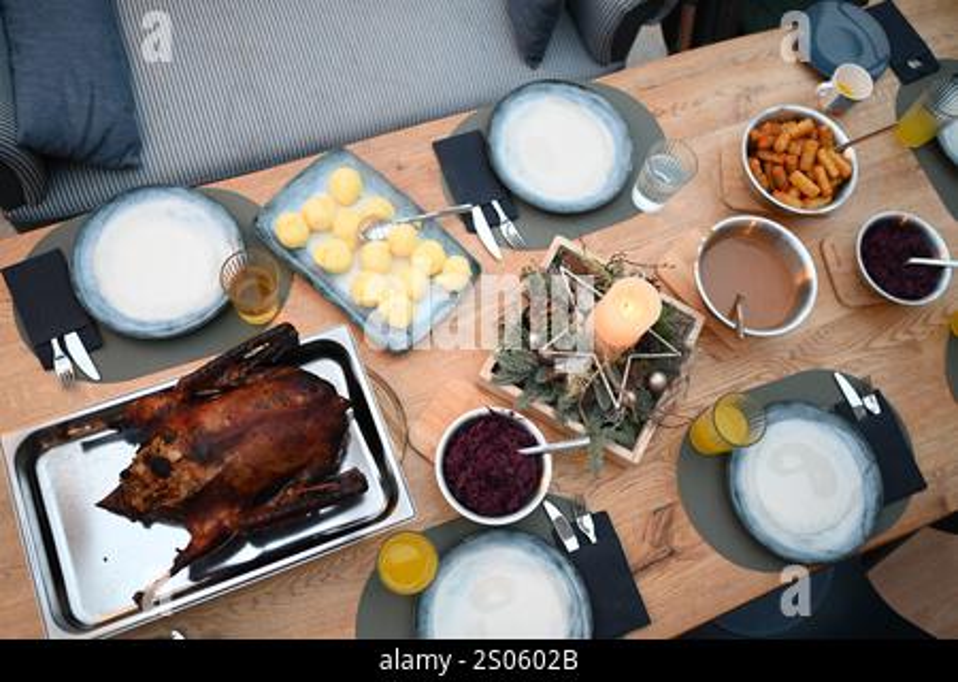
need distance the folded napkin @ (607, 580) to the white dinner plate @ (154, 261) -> 3.0 ft
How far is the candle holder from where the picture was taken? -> 6.2 ft
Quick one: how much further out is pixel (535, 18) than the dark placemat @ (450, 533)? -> 1.9 ft
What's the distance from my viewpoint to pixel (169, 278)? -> 6.4 ft
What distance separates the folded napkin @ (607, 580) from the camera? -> 6.2 ft
